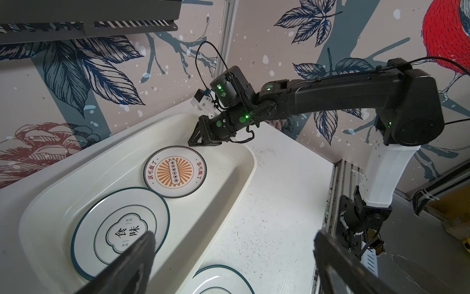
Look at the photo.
L/R offset to the plastic bin at <223, 178> from the tips? Roughly is fine. Tell me briefly.
=> Best guess: 3 cm to the left.
What's the depth to the plastic bin at <223, 178>? Roughly is fine. Tell me briefly.
=> Its depth is about 54 cm.
